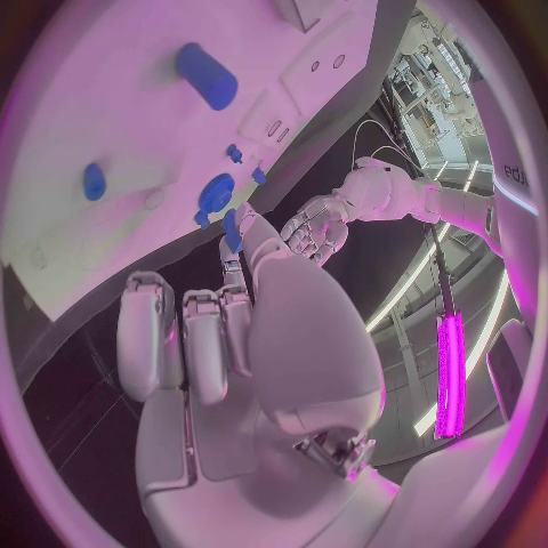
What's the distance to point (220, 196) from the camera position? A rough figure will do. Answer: 8 in
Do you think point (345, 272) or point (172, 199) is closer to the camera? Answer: point (172, 199)
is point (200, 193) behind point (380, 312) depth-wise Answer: nope
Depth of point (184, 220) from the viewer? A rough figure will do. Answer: 8 in
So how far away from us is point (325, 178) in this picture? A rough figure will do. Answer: 28 in
